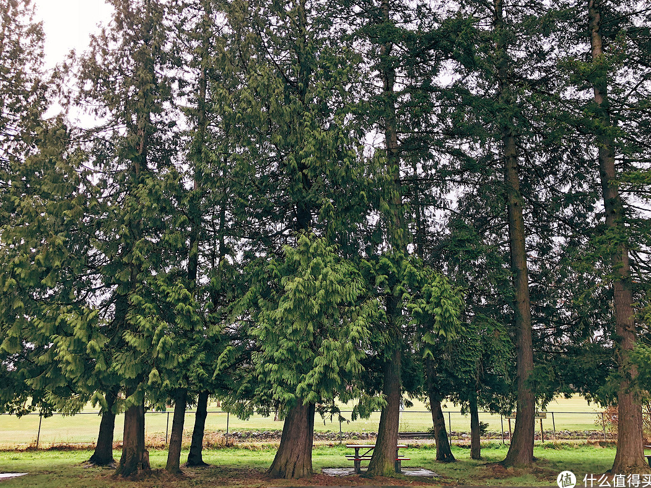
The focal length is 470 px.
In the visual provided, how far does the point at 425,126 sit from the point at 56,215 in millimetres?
10866

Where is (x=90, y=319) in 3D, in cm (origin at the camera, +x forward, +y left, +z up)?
(1094, 547, -175)

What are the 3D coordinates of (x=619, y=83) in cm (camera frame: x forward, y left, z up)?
(1365, -857, 467)

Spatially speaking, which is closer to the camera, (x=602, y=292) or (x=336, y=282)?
(x=336, y=282)

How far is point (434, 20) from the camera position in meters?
15.0

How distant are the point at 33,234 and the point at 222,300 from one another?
4.81 metres

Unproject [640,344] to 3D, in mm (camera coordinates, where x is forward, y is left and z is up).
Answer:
(11561, -7792, -2478)

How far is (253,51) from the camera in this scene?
43.5 ft

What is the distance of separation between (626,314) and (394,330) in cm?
635

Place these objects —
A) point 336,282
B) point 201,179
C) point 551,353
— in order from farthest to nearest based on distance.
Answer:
1. point 551,353
2. point 201,179
3. point 336,282

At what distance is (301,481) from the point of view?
459 inches

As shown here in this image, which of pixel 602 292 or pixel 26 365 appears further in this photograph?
pixel 602 292

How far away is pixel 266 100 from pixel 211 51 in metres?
3.64

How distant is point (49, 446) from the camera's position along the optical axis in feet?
61.5

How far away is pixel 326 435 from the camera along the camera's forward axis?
23.5 m

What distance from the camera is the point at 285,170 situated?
12.3 metres

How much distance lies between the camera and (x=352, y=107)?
40.3ft

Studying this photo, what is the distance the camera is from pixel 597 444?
68.0 ft

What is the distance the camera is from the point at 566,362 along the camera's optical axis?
44.7 ft

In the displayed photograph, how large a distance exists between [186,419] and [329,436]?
58.0ft

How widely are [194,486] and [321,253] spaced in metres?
6.37

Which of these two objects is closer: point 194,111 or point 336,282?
point 336,282

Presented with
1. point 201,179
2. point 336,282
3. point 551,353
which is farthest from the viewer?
point 551,353
